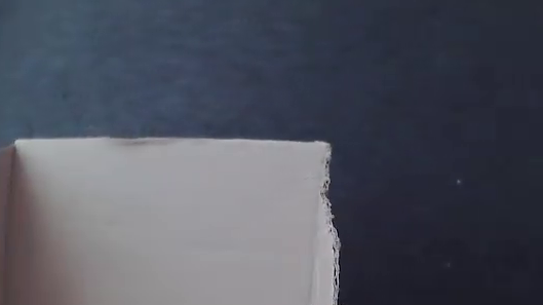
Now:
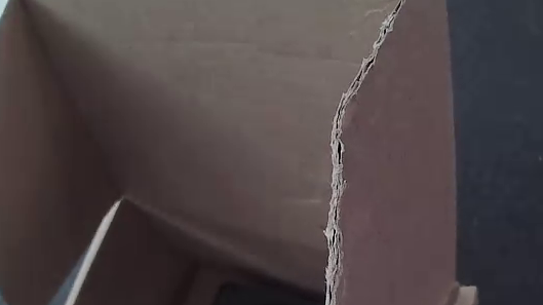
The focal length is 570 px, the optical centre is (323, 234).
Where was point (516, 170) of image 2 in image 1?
[417, 282]
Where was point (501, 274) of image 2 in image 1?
out of view
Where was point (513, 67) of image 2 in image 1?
[418, 128]
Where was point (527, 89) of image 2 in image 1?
[434, 161]
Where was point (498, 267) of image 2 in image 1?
out of view
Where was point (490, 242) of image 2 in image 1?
out of view
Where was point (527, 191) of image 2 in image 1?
out of view
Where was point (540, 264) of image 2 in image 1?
out of view
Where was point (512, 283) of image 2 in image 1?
out of view
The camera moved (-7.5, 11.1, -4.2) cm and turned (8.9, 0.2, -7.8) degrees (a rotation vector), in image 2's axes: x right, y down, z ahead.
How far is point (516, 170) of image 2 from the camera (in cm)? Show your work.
Match in image 1: (417, 282)
Lens distortion: too large to triangulate
Depth ≈ 31.6 cm
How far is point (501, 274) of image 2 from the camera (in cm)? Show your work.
Match in image 1: out of view, so can't triangulate
Depth ≈ 29.1 cm
